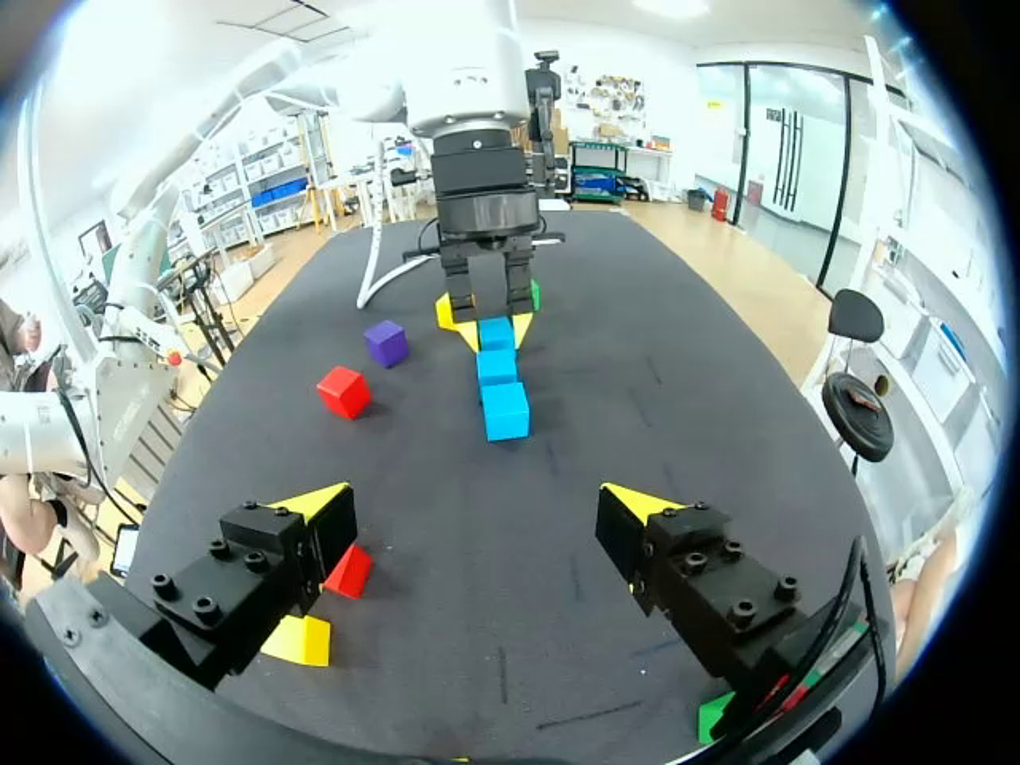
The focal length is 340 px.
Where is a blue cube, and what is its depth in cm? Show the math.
Location: (504, 402)
Endpoints: (502, 384), (509, 438)
Size in pixels = sqrt((509 - 502)^2 + (438 - 384)^2) = 54 px
Actual size: about 3.9 cm
Depth = focal length * actual size / size in pixels = 340 * 3.9 / 54 = 24.6 cm
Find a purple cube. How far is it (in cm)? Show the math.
Location: (388, 341)
Endpoints: (369, 353), (405, 335)
Size in pixels = sqrt((405 - 369)^2 + (353 - 335)^2) = 40 px
Actual size: about 3.8 cm
Depth = focal length * actual size / size in pixels = 340 * 3.8 / 40 = 32.3 cm
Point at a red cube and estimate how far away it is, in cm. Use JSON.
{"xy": [345, 394], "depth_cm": 25.2}
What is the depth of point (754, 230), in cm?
291.1
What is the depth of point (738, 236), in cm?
280.6
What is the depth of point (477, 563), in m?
0.176
